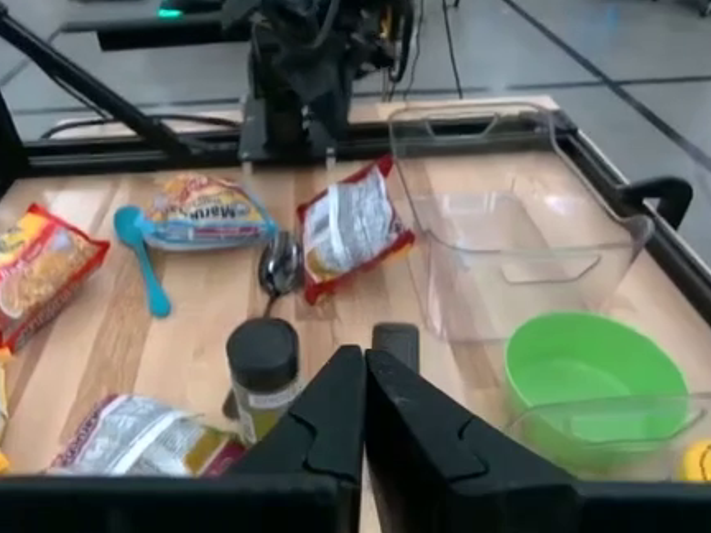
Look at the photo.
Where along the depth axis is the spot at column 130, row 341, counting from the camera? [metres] 0.46
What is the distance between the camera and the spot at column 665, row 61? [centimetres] 359
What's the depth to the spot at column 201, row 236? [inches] 21
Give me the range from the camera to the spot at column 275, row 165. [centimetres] 70
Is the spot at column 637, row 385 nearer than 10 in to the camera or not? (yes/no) No.
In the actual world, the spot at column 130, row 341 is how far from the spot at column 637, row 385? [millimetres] 412
